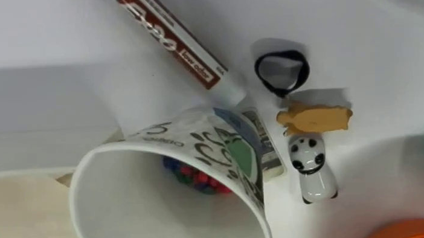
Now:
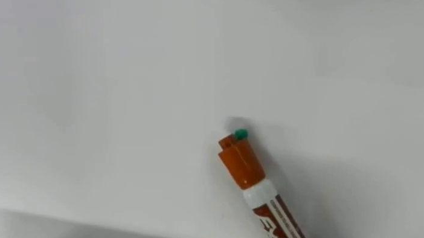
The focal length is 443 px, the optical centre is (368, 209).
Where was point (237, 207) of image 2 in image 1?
[102, 6]
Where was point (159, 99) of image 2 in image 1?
out of view
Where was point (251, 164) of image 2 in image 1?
out of view
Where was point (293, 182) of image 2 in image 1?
out of view
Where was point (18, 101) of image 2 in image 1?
out of view
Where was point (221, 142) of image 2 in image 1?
out of view
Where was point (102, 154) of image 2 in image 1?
out of view
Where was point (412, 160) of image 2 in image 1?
out of view
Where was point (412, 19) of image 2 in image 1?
out of view
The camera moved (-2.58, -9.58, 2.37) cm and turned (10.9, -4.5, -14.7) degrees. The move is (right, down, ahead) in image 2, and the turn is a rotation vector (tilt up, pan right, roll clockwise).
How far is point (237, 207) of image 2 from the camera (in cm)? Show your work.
Same point in image 1: (102, 6)
Lens distortion: small
With the camera's turn undone = (102, 6) rotated by (-10.9, 4.5, 14.7) degrees = (207, 57)
Disparity in y = 57 - 207 = -150 px
Pixels from centre = 57 - 209 = -152 px
Depth = (focal length * move down - pixels from centre * move ahead) / disparity = (443 * (-9.58) - (-152) * 2.37) / (-150) = (-4243.94 - (-360.24)) / (-150) = -3883.7 / (-150) = 25.9 cm
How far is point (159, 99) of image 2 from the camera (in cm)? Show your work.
Same point in image 1: out of view, so can't triangulate
Estimated depth: about 24.1 cm
